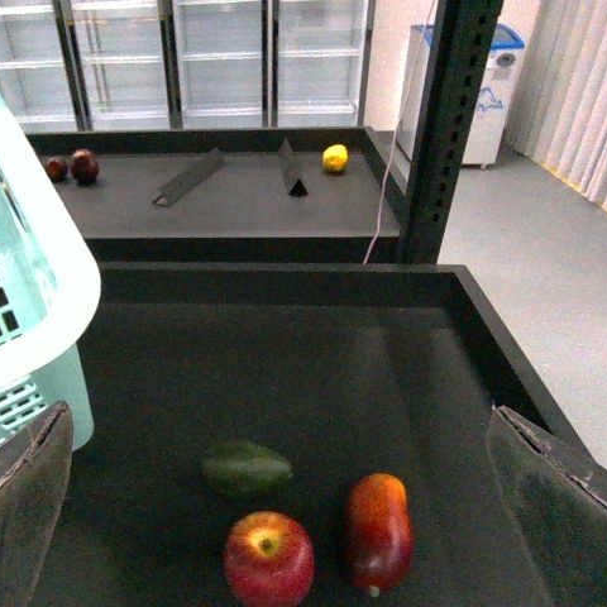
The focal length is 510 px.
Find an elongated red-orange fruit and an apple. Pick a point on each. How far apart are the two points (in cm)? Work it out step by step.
Elongated red-orange fruit: at (381, 530), depth ≈ 45.8 cm
Apple: at (267, 557), depth ≈ 42.6 cm
Difference across the image ≈ 10.6 cm
Depth difference = 45.8 - 42.6 = 3.2 cm
Distance = √(difference across the image² + depth difference²) = √(10.6² + 3.2²) = 11.1 cm
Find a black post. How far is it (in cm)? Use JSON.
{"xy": [448, 125], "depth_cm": 71.2}
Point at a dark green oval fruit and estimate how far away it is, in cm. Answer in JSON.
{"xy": [245, 468], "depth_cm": 52.6}
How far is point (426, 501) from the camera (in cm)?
53.4
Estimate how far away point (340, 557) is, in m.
0.482
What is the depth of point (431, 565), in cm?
47.6
